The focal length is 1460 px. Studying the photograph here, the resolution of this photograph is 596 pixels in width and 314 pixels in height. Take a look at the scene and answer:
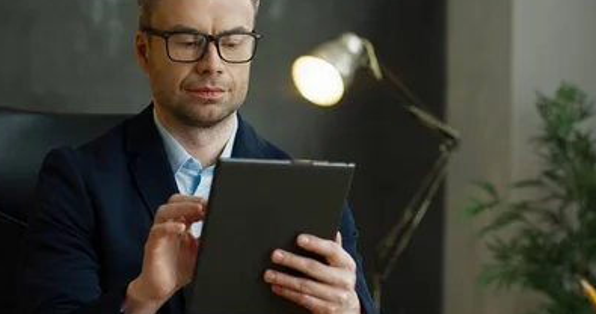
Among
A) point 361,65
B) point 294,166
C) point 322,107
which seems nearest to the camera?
point 294,166

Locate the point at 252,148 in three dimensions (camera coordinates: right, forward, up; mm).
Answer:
(-64, 2058, 12)

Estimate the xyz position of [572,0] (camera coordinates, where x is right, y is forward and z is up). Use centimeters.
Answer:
(77, 412, 44)

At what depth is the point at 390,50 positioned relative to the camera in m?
4.43

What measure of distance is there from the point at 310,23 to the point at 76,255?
98.0 inches

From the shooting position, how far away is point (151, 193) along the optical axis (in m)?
2.00

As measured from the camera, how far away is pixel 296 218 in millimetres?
1654

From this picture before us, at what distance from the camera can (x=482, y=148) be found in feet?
13.9

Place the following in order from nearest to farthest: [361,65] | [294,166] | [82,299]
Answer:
[294,166], [82,299], [361,65]

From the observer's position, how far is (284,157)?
2.10m

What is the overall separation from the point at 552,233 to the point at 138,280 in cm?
215

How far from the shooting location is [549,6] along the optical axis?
4.12 m

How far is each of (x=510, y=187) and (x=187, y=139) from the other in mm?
2122

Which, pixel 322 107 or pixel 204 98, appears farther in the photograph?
pixel 322 107

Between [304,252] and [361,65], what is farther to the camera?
[361,65]

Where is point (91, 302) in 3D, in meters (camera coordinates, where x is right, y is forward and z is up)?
(-0.26, 1.85, -0.18)

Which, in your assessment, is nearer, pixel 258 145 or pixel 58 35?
pixel 258 145

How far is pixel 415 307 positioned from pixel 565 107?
96cm

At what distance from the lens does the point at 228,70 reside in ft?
6.37

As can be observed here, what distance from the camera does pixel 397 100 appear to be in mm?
4425

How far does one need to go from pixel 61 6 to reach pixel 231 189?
263cm

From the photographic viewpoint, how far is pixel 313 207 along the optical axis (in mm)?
1648

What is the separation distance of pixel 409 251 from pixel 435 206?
0.52 ft
